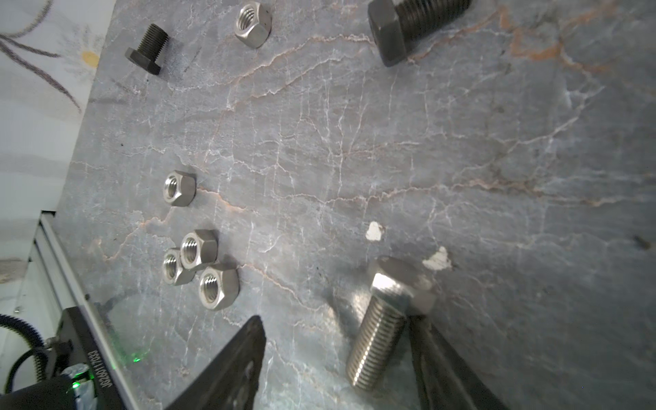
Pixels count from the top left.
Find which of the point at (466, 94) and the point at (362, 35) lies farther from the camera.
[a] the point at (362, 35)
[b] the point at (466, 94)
[a] the point at (362, 35)
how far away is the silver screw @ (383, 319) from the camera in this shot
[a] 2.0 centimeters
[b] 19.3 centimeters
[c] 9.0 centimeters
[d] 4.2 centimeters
[c] 9.0 centimeters
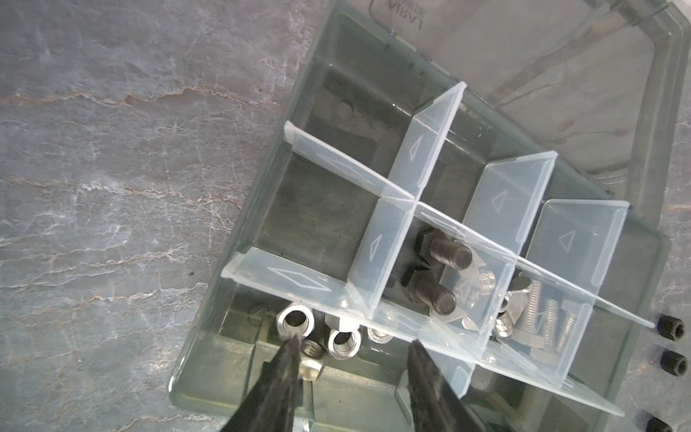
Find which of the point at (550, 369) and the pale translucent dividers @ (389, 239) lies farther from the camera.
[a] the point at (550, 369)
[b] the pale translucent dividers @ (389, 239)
[a] the point at (550, 369)
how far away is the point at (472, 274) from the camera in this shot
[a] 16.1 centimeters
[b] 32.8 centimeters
[a] 16.1 centimeters
